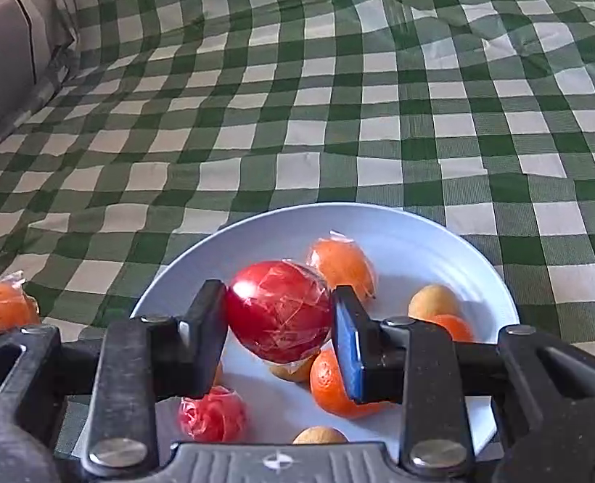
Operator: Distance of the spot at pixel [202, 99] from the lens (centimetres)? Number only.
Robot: 51.2
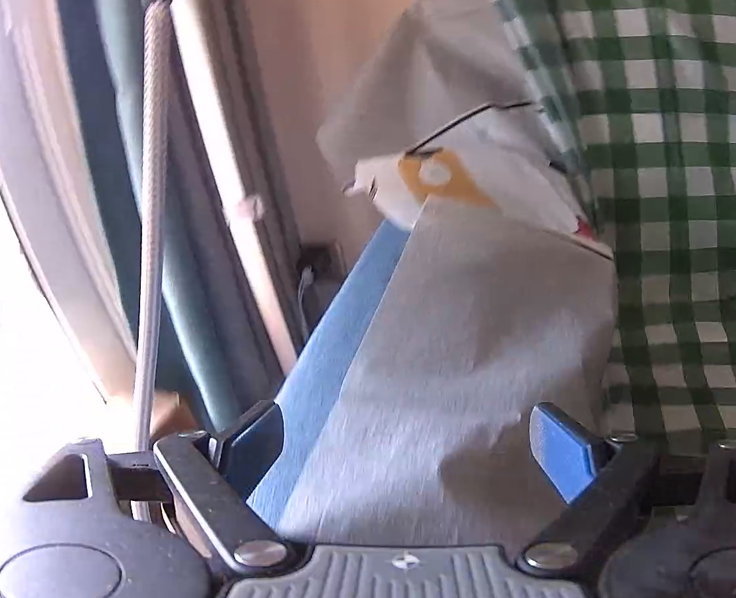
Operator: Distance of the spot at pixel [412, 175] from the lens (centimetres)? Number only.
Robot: 45.3
